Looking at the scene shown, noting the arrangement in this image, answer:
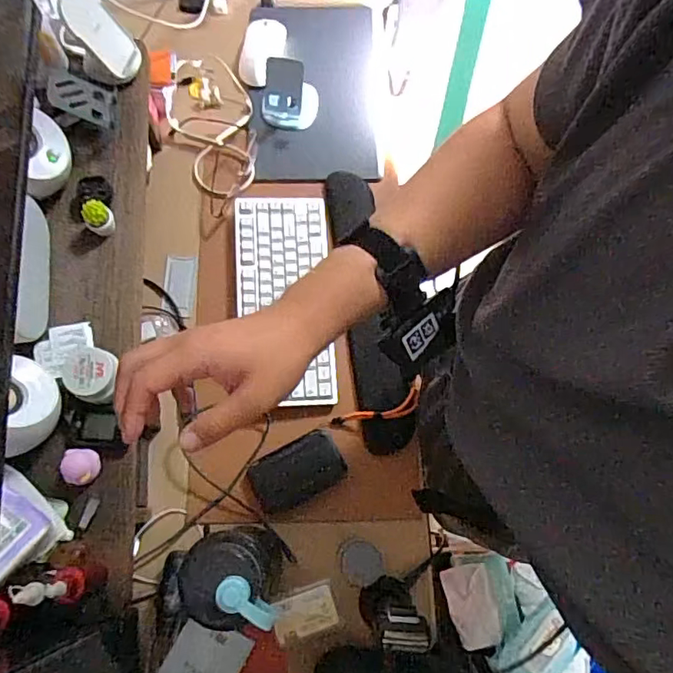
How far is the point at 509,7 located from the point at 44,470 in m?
1.419

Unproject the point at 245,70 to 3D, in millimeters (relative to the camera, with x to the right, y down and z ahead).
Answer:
(-145, -420, 890)

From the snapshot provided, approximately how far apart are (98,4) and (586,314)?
77.3 centimetres

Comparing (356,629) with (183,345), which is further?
(356,629)

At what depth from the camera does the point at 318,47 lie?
98.7cm

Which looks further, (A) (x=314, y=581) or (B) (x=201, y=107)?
(B) (x=201, y=107)

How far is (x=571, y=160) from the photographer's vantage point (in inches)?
13.19

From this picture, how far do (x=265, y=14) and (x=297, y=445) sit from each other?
2.336ft

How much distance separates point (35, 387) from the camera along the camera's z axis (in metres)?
0.590

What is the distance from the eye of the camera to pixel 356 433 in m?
0.739

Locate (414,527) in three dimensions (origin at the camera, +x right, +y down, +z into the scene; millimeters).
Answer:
(102, 252, 708)

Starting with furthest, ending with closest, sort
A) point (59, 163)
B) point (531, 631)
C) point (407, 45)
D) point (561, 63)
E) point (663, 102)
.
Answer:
point (407, 45) > point (531, 631) > point (59, 163) > point (561, 63) > point (663, 102)

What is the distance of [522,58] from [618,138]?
137.7 cm

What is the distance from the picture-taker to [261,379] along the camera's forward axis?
0.363 meters

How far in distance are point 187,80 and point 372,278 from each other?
685mm

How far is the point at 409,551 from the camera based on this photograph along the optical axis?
2.282 ft

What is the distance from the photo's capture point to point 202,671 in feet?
2.103

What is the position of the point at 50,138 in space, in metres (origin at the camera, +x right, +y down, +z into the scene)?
(-0.358, -0.246, 0.688)

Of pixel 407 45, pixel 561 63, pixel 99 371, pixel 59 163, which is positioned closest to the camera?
pixel 561 63

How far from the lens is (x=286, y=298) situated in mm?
385

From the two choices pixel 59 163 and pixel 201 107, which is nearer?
pixel 59 163

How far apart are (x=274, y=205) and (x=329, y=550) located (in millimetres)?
493

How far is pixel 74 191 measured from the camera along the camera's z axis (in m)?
0.725
